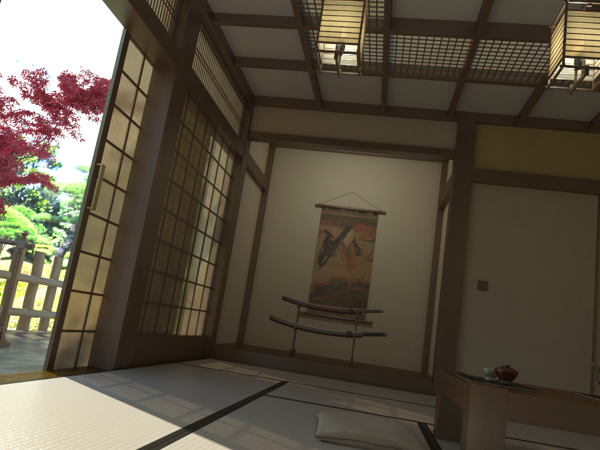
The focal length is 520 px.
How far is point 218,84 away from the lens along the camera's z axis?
200 inches

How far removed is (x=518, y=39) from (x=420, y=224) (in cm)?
315

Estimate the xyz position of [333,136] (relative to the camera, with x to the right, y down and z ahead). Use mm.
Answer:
(380, -1002, 5864)

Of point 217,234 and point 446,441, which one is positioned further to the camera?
point 217,234

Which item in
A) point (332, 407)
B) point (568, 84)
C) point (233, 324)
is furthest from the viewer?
point (233, 324)

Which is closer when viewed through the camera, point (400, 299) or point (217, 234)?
point (217, 234)

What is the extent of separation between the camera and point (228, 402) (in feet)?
9.30

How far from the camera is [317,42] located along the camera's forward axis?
103 inches

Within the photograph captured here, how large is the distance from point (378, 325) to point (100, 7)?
873 centimetres

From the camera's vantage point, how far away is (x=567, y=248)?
5268 millimetres

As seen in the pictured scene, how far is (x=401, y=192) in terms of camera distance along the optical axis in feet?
23.0

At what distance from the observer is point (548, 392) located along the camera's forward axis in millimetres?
2317

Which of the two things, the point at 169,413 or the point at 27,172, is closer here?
the point at 169,413

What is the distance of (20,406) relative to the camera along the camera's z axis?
2011 mm

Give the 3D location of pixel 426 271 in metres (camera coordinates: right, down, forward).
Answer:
(1.64, 0.60, 6.74)

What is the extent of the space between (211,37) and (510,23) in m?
2.53

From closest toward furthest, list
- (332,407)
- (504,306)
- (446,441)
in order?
1. (446,441)
2. (332,407)
3. (504,306)

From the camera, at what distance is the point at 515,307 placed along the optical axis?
522cm

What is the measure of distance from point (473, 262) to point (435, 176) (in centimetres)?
193

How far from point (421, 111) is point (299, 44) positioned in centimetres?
167

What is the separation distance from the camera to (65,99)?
7275 millimetres

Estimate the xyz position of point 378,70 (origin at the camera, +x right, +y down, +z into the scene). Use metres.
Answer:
(0.74, -1.47, 4.95)

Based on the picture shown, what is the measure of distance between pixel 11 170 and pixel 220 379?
4.51 metres
